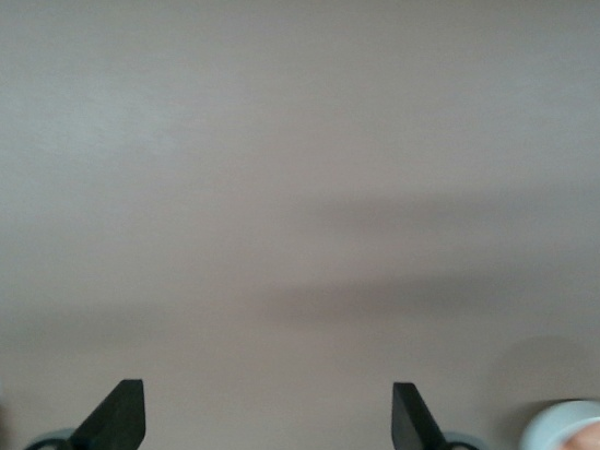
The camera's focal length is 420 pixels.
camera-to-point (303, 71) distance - 36 centimeters
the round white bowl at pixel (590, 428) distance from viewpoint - 36 centimeters
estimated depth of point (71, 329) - 39 centimeters
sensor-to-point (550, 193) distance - 38 centimeters
